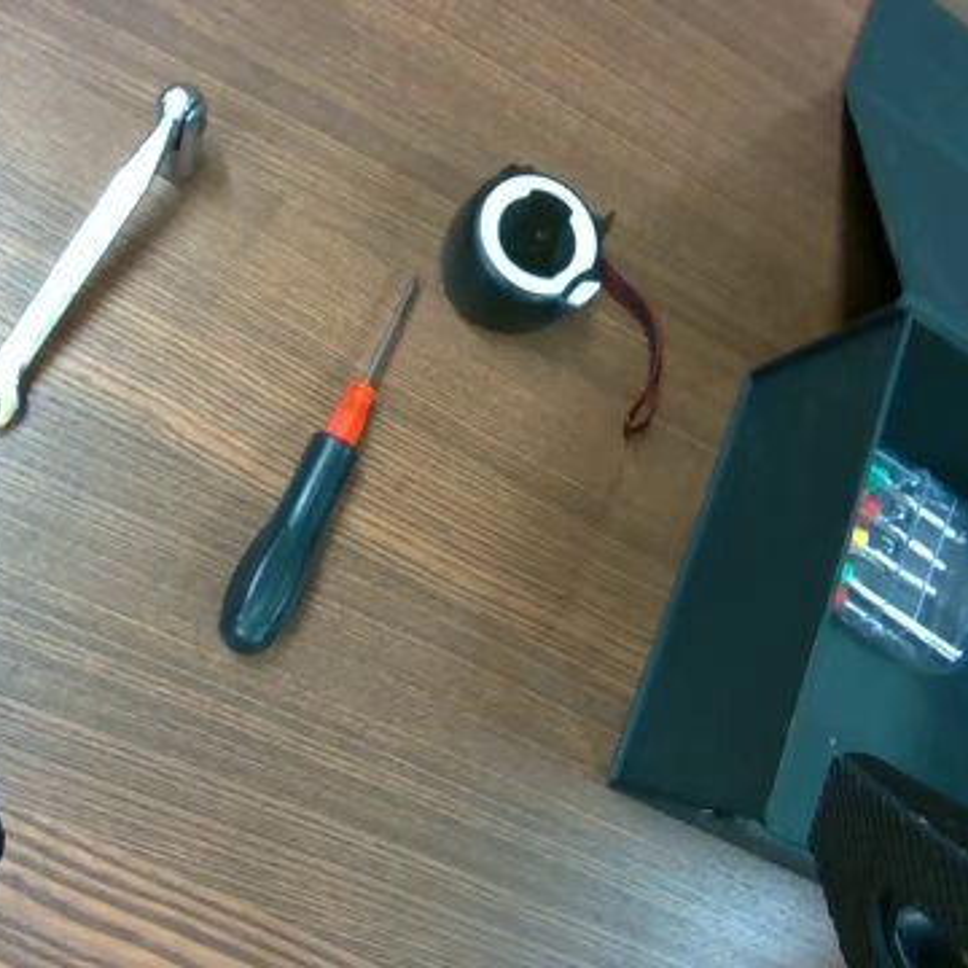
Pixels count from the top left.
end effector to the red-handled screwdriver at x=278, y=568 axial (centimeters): 16.9
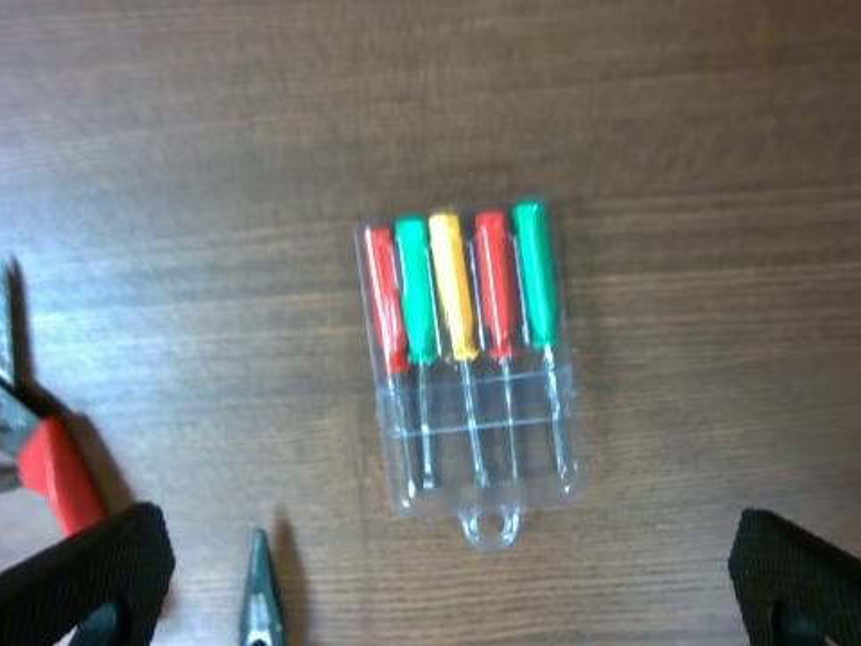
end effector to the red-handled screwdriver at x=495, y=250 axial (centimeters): 13.3
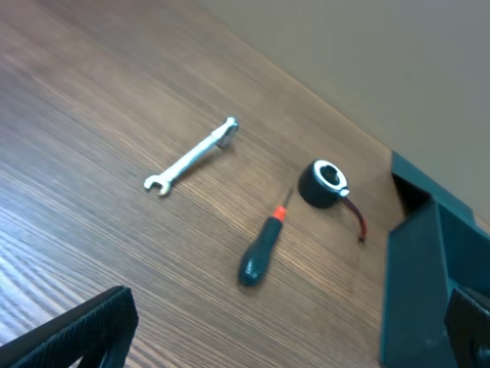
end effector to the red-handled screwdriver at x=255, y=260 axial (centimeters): 14.8
